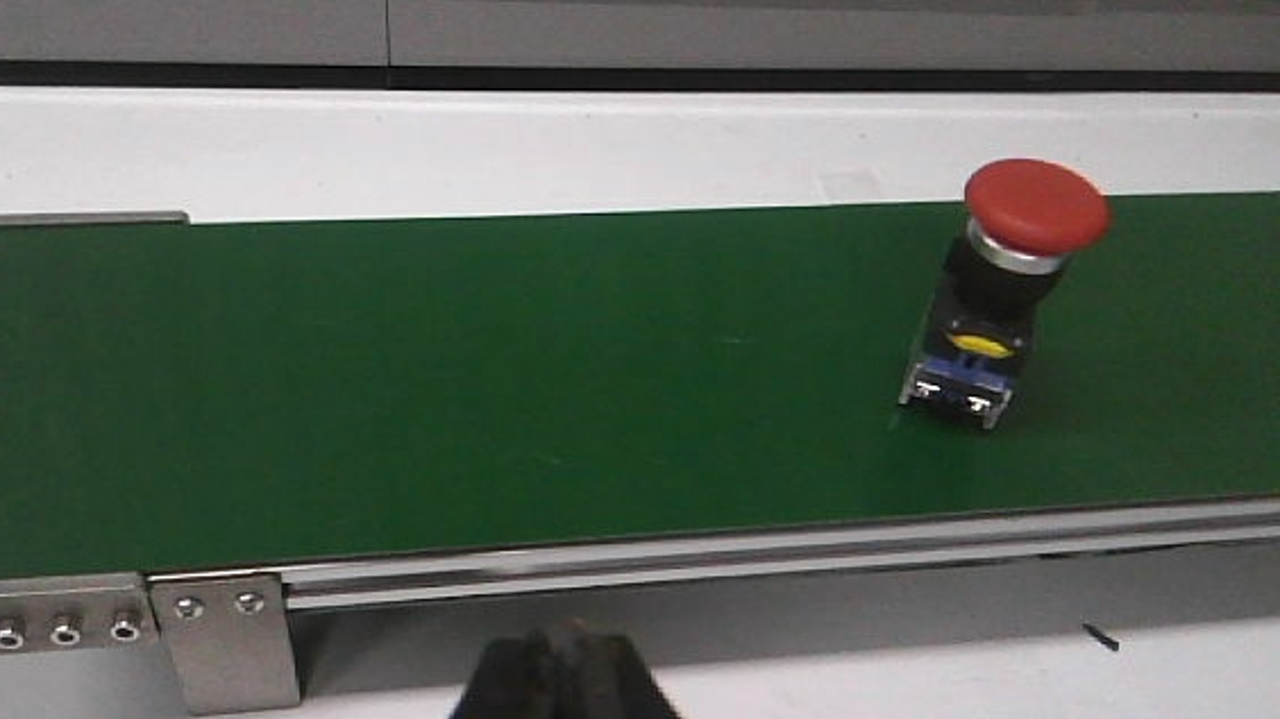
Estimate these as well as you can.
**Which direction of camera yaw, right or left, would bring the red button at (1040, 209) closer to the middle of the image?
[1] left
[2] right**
2

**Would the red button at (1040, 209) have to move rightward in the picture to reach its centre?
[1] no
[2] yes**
1

